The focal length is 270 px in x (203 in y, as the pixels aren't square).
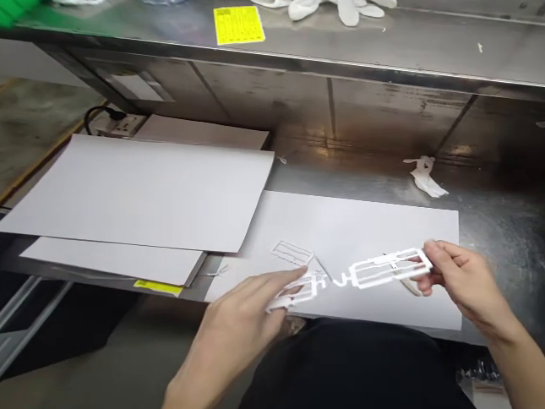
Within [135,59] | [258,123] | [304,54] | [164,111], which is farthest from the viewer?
[164,111]

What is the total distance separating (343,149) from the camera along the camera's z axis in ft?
2.204

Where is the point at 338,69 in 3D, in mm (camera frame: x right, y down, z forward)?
(71, -198, 281)

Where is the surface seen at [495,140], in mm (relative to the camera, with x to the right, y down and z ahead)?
(565, -221, 554)

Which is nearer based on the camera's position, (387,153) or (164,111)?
(387,153)

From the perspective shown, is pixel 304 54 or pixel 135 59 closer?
pixel 304 54

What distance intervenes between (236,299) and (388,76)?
1.153ft

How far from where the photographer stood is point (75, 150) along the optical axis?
78.7cm

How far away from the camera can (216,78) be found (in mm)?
564

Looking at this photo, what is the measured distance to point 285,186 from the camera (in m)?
0.671

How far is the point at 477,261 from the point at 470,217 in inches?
13.51

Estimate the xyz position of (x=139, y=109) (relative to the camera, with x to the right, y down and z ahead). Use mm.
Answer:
(-317, -321, 792)

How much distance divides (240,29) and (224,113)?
0.379 metres

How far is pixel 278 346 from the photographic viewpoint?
53.3 centimetres

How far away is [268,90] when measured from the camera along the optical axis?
1.771ft

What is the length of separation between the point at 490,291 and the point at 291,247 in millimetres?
397

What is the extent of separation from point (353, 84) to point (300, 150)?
0.272 metres

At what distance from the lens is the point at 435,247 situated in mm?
267

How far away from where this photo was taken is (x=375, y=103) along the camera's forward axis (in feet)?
1.564

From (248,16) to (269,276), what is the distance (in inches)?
15.87

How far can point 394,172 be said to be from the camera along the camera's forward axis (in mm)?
603

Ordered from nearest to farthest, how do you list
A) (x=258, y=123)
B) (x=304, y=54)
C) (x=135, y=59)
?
(x=304, y=54), (x=135, y=59), (x=258, y=123)
